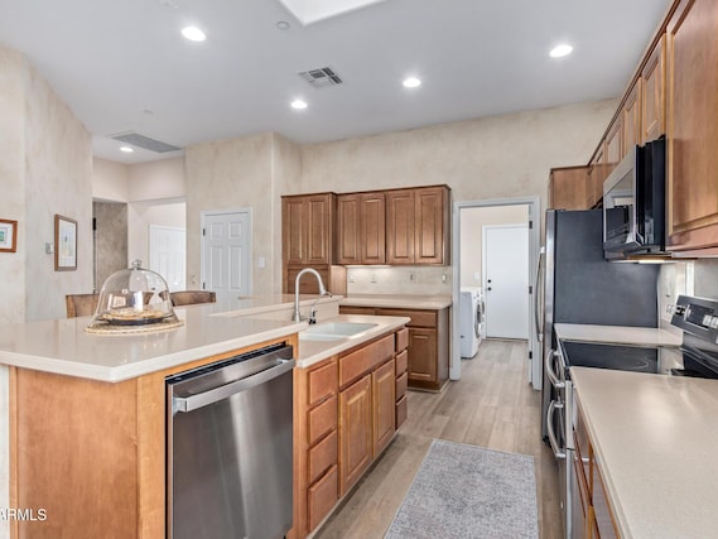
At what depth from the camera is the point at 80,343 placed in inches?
51.3

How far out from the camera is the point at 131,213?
6.61 m

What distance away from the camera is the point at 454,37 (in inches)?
115

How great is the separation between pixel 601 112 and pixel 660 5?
1526mm

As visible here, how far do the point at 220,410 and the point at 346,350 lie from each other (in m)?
0.86

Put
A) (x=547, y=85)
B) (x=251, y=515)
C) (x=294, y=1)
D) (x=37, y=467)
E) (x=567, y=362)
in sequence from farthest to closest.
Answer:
(x=547, y=85) > (x=294, y=1) > (x=567, y=362) > (x=251, y=515) > (x=37, y=467)

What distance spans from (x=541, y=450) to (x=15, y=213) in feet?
14.1

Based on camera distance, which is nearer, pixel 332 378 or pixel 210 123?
pixel 332 378

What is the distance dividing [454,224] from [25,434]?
4109 millimetres

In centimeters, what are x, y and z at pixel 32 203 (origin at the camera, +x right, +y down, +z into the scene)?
(-272, -55, 332)

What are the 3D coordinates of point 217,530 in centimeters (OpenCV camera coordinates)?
(-48, 89, 136)

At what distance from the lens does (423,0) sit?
8.23ft

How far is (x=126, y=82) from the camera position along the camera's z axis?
12.0 ft

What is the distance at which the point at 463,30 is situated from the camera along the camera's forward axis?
284 cm

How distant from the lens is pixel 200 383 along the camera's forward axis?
1280mm

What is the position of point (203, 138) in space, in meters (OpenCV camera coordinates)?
(-2.02, -1.71, 5.19)

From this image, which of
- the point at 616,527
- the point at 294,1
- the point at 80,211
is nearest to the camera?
the point at 616,527

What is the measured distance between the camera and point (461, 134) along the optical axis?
460 centimetres

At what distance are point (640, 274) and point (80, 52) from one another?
4441 mm

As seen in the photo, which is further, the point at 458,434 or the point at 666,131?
the point at 458,434

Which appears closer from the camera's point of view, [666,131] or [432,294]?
[666,131]

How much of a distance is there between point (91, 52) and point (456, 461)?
13.4 ft

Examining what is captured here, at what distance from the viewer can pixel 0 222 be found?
2991mm
